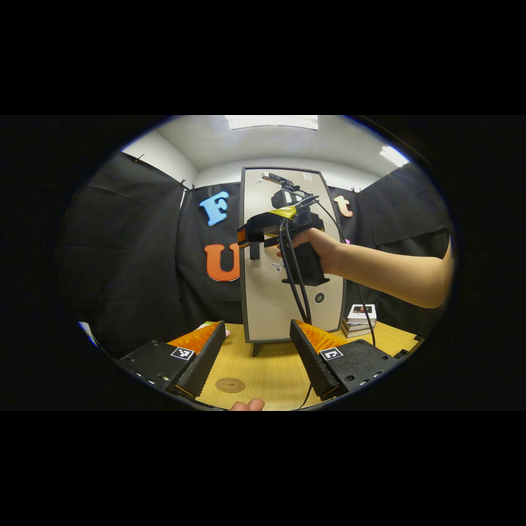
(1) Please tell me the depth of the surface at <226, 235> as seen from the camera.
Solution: ~890 millimeters.
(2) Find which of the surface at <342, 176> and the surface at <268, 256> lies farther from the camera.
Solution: The surface at <342, 176>.
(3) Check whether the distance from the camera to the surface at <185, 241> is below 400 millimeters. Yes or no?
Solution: No.
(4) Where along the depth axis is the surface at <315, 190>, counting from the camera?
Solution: ~437 millimeters.
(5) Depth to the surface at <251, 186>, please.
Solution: ~432 millimeters.
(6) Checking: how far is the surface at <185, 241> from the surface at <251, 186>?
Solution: ~681 millimeters.
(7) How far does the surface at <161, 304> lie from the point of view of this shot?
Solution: ~668 millimeters.
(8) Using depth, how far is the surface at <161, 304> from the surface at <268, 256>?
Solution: ~823 millimeters.
